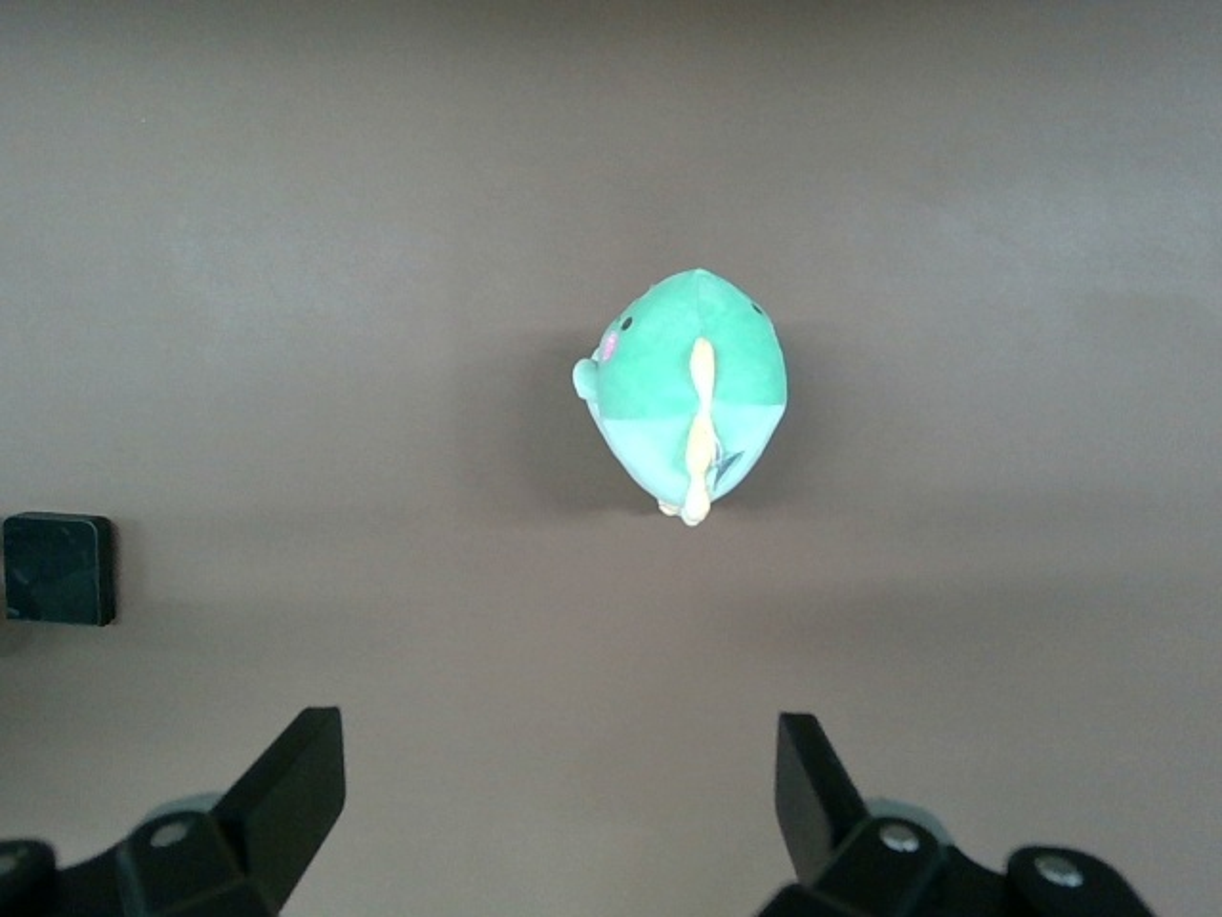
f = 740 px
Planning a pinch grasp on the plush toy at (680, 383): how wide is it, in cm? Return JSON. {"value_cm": 11}
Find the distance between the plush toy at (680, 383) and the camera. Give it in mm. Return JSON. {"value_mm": 365}
